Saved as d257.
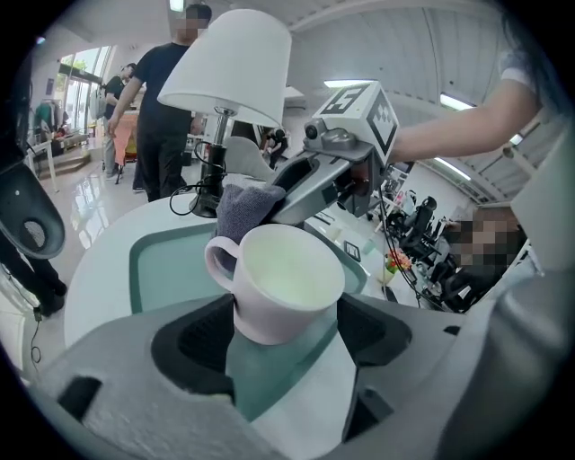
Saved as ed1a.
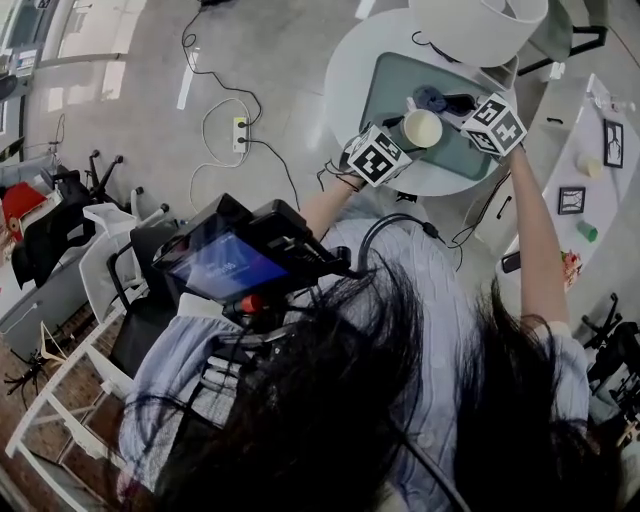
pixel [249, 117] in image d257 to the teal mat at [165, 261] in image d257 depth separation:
6.0 centimetres.
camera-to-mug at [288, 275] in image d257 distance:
9.8 centimetres.
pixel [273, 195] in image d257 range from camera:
11.0 centimetres.
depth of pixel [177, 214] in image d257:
20.3 centimetres.
